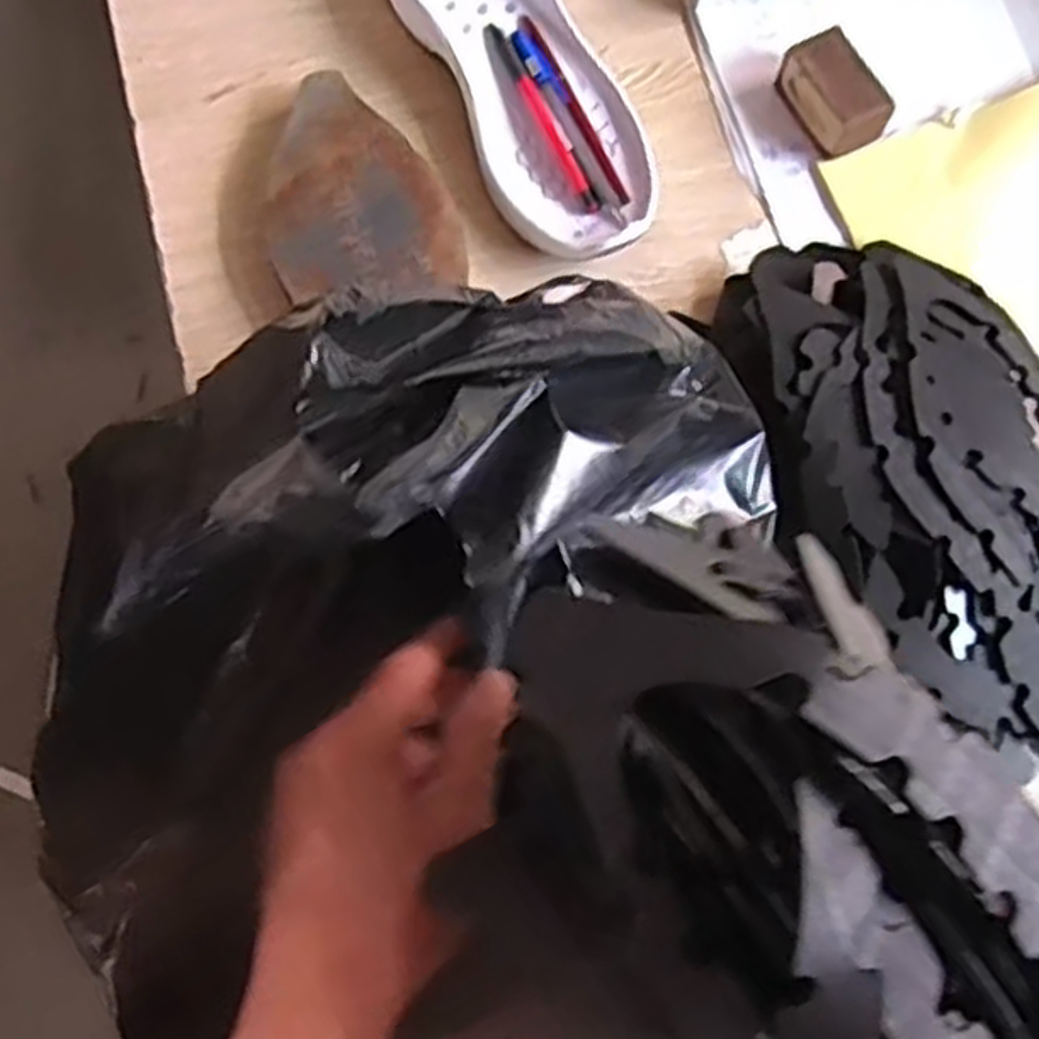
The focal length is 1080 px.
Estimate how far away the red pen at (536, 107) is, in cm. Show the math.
Opposite edges: (491, 24), (597, 212)
Actual size across the view ≈ 13.0 cm
Size in pixels = √((597 − 491)² + (212 − 24)²) = 216 px
Depth = focal length × actual size ÷ size in pixels = 1080 × 13.0 ÷ 216 = 65.0 cm
